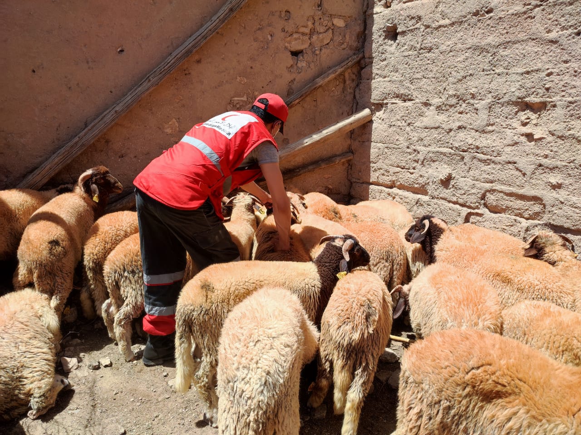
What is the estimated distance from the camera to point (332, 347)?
2.90m

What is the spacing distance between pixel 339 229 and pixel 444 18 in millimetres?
3023

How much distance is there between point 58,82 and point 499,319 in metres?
5.56

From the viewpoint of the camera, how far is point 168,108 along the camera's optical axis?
17.4 ft

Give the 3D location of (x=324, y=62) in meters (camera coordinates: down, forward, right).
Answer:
(-2.47, 6.00, 0.54)

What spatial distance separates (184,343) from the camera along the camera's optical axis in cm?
289

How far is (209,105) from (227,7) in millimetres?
1321

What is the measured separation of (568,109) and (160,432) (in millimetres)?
4837

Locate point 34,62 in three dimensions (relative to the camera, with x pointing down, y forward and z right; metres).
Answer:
(-1.92, 4.68, -3.17)

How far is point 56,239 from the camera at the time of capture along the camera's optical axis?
13.3ft

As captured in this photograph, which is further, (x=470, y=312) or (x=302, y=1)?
(x=302, y=1)

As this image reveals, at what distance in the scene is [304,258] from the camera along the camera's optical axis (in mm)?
3973

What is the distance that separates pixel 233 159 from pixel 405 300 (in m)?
2.05

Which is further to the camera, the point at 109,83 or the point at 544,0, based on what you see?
the point at 109,83

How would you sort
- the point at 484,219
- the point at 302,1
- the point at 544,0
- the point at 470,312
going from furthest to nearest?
1. the point at 302,1
2. the point at 484,219
3. the point at 544,0
4. the point at 470,312

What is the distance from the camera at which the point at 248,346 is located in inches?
90.7

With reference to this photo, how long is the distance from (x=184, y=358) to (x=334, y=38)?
16.9ft

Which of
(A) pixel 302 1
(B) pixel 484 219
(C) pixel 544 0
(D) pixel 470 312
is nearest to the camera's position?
(D) pixel 470 312

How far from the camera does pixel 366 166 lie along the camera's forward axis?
20.3 ft

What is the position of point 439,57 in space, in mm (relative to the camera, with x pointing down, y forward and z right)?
(-2067, 4871, 1921)

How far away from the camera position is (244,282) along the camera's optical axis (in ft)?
9.96

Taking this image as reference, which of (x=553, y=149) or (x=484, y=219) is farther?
(x=484, y=219)

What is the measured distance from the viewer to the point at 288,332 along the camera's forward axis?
241 centimetres
